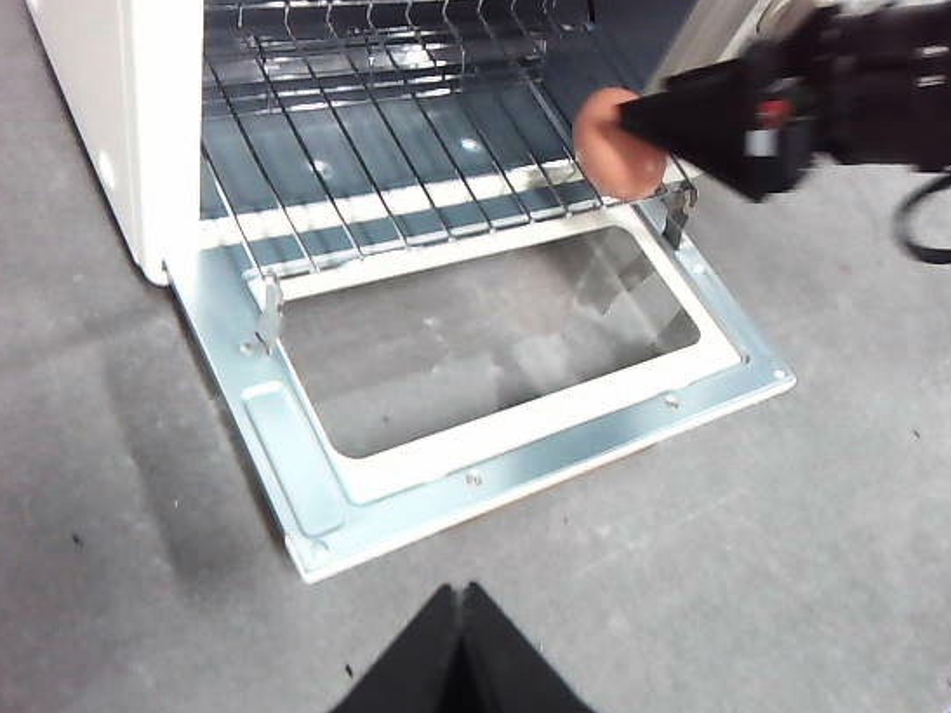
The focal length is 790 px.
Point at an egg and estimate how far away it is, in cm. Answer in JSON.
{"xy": [625, 166], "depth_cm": 41.3}
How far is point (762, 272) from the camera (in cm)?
54.6
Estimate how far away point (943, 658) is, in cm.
42.7
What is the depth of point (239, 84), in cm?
44.9
